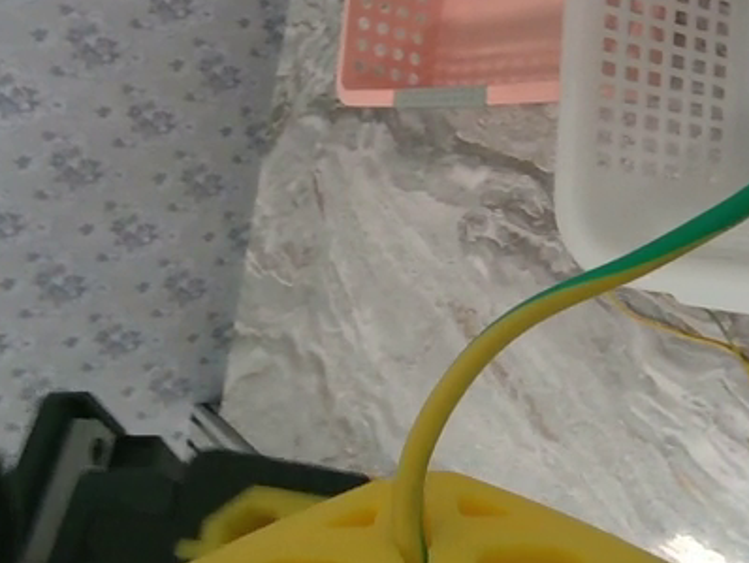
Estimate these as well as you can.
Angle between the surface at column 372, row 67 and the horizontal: 89 degrees
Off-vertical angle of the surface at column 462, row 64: 88 degrees
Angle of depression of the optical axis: 38 degrees
